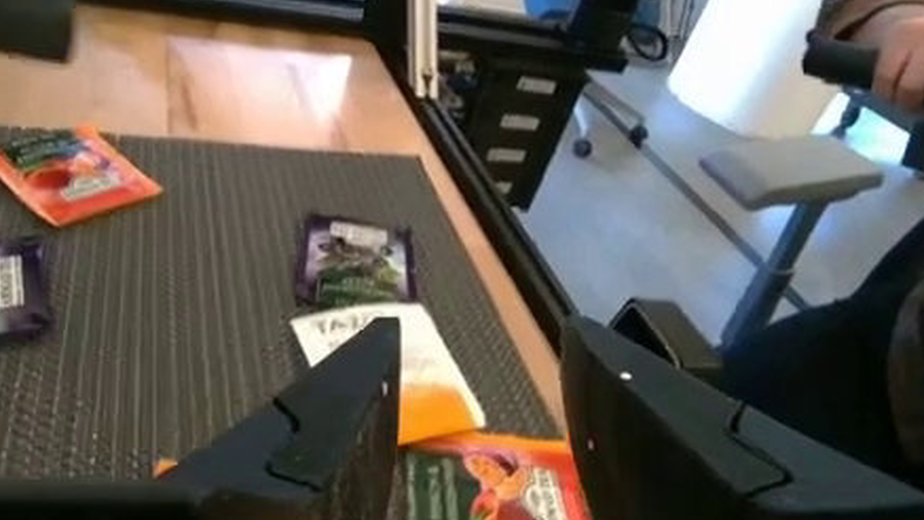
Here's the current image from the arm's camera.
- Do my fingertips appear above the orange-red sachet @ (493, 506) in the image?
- Yes
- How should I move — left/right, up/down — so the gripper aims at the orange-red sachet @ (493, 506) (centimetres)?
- Right: 2.5 cm / down: 14.3 cm
